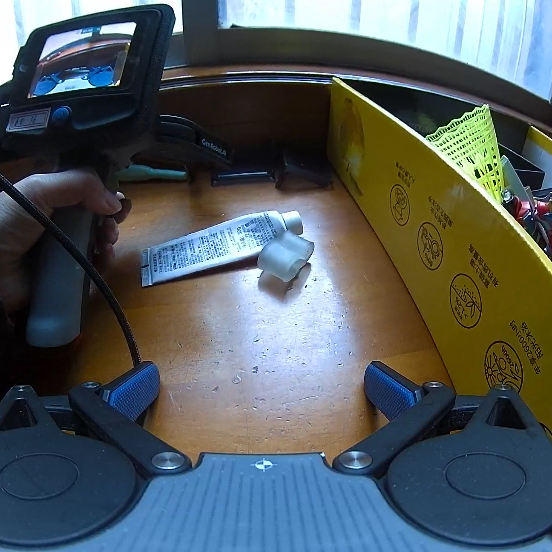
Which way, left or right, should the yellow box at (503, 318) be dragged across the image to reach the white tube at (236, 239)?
Left.
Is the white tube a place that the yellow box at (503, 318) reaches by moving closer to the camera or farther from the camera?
Farther.
